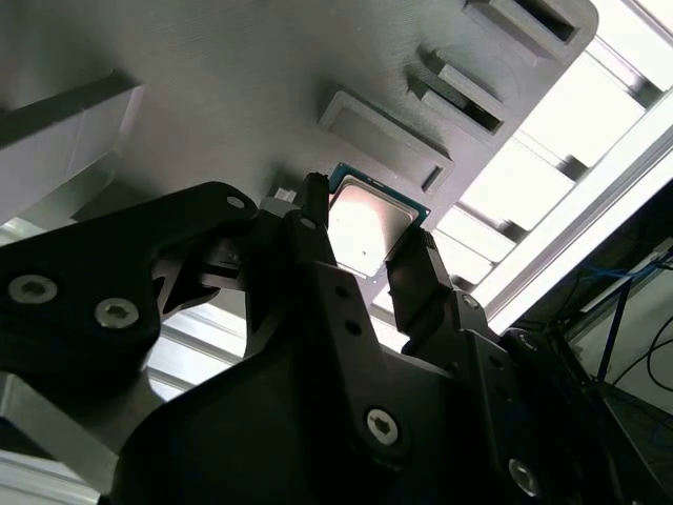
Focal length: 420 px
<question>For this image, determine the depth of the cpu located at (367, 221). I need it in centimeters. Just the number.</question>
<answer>15.3</answer>
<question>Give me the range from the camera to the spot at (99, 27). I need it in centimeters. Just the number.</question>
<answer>15.8</answer>
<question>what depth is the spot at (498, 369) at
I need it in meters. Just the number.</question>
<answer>0.091</answer>
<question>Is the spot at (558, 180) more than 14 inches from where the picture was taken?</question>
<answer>nope</answer>
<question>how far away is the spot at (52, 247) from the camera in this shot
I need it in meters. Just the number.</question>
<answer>0.074</answer>
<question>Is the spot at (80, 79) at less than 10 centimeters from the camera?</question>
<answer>nope</answer>
